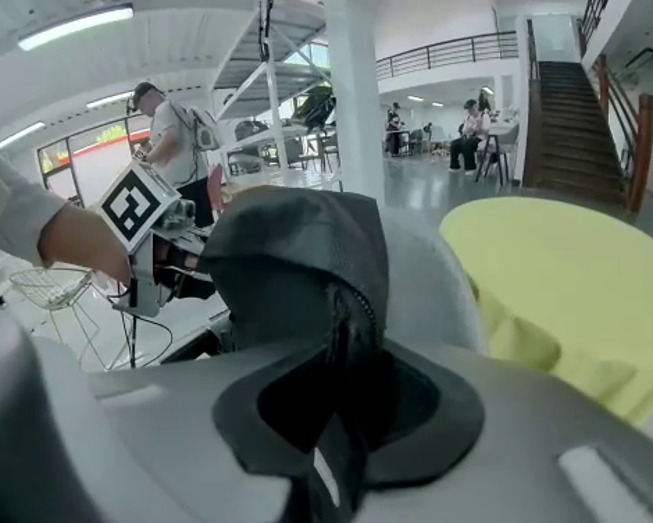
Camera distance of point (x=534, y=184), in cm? about 176.2 cm
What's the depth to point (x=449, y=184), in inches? about 89.0 in
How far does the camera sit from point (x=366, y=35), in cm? about 87.5 cm
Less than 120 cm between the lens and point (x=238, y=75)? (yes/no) no
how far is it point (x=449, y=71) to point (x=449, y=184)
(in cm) about 532.2 cm
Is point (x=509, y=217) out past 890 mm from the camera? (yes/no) no
